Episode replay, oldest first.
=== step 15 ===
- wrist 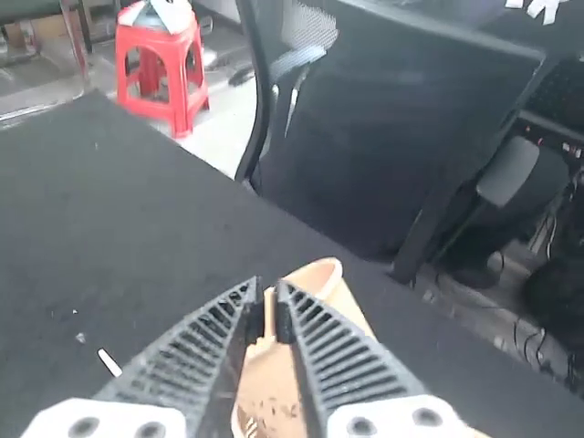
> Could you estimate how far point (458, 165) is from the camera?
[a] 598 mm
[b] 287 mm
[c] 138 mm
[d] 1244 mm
a
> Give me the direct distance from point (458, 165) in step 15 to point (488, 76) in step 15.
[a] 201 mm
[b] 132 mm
b
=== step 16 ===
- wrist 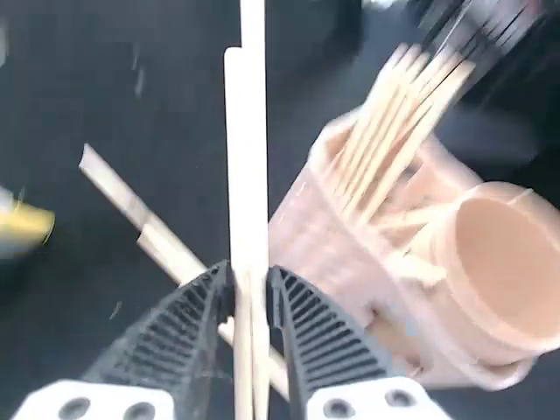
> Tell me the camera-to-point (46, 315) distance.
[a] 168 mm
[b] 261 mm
b
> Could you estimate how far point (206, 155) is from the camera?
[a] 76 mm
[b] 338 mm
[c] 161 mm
b
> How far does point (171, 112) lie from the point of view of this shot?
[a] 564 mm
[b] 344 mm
b
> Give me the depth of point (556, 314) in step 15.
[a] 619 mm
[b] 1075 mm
b
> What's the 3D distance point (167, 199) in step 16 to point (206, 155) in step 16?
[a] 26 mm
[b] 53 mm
b
